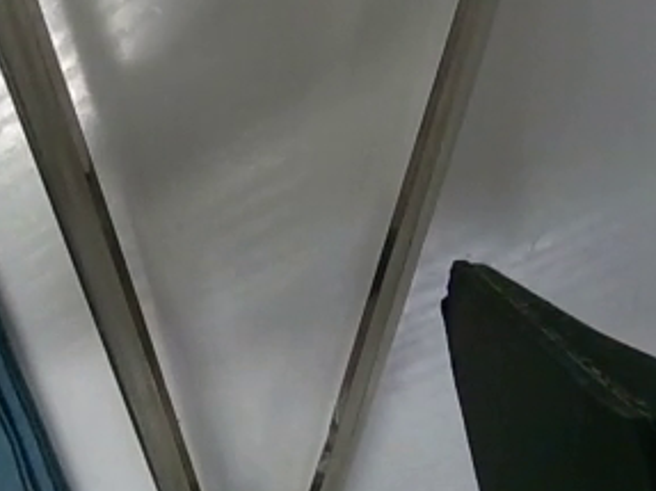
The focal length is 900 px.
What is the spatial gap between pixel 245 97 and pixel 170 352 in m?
0.060

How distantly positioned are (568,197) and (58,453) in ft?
0.415

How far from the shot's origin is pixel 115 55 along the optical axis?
0.169 m

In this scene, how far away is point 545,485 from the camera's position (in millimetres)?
107

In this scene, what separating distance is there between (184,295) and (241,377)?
2.2 centimetres

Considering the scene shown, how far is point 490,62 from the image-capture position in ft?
0.547

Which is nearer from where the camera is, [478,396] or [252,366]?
[478,396]

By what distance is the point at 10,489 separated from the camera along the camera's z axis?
0.203 metres

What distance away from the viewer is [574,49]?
0.165m

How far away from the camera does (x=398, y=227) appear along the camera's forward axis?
0.592 ft

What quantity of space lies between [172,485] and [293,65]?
10.2cm

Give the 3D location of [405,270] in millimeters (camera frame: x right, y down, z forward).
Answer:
(15, 5, 184)

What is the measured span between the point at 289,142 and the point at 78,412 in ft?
0.265

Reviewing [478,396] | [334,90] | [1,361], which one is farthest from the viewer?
[1,361]

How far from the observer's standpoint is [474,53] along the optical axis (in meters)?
0.166

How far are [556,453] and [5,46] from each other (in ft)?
0.415

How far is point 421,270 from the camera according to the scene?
0.604ft

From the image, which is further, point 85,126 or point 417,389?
point 417,389

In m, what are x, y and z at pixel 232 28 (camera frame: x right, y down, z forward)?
(-0.018, -0.041, 0.166)

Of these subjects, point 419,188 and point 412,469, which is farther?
point 412,469

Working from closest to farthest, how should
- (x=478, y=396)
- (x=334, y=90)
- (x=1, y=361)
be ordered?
(x=478, y=396) → (x=334, y=90) → (x=1, y=361)

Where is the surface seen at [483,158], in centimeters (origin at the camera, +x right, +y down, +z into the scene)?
(2.9, -1.7, 17.4)

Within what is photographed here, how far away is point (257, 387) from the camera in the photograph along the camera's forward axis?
7.76 inches
